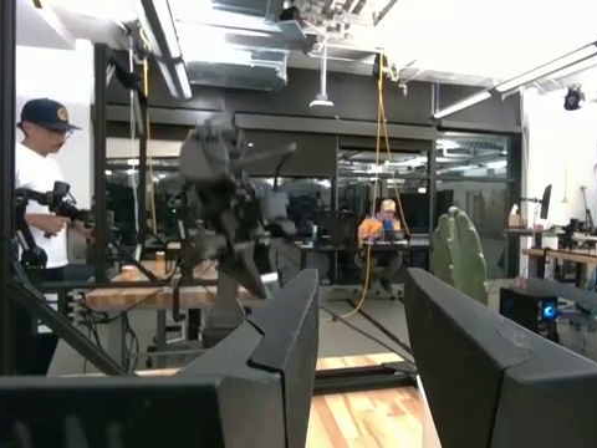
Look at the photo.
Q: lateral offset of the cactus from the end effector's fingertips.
136 mm to the right.
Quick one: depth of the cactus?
Approximately 477 mm.
